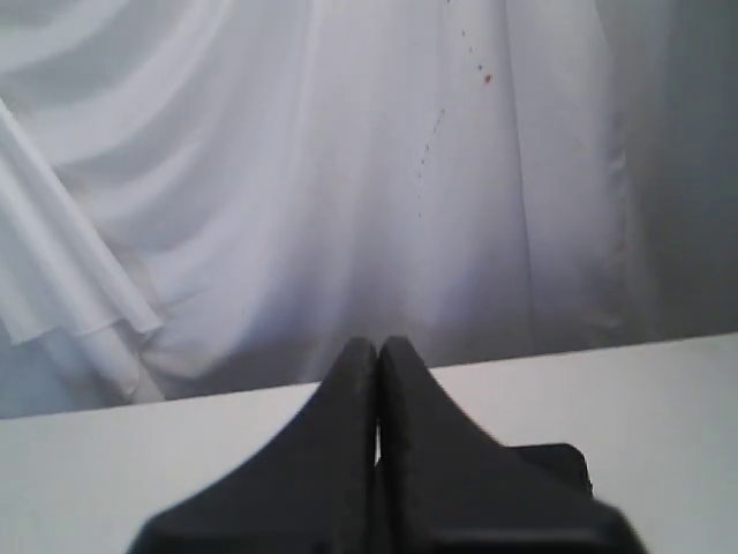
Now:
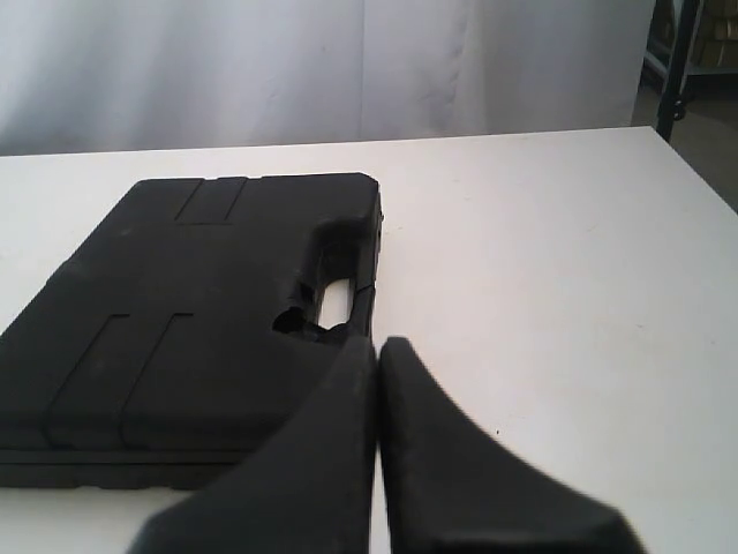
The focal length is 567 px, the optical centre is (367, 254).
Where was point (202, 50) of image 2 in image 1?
[388, 274]
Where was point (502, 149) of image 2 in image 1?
[689, 362]
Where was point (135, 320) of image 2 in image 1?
out of view
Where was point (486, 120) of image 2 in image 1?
[661, 298]
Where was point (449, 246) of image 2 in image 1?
[660, 509]
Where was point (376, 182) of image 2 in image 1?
[580, 453]
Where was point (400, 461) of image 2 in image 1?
on the gripper
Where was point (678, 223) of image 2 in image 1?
out of view
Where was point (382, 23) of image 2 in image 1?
[544, 235]
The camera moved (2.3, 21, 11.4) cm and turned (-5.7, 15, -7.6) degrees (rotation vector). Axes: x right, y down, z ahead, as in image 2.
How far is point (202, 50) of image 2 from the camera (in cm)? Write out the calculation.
Match in image 1: (388, 274)
Lens distortion: small
With the camera's turn undone = (388, 274) rotated by (5.7, -15, 7.6) degrees = (238, 210)
Parallax in y = 210 - 50 = 160 px
Pixels from centre = 210 - 254 = -44 px
Depth = (focal length * move down - pixels from centre * move ahead) / parallax = (567 * 21 - (-44) * 11.4) / 160 = (11907 - (-501.6)) / 160 = 12408.6 / 160 = 77.6 cm
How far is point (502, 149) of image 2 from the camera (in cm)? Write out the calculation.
Match in image 1: (689, 362)
Lens distortion: small
With the camera's turn undone = (689, 362) rotated by (5.7, -15, 7.6) degrees = (500, 324)
Parallax in y = 324 - 149 = 175 px
Pixels from centre = 324 - 254 = 70 px
Depth = (focal length * move down - pixels from centre * move ahead) / parallax = (567 * 21 - 70 * 11.4) / 175 = (11907 - 798) / 175 = 11109 / 175 = 63.5 cm
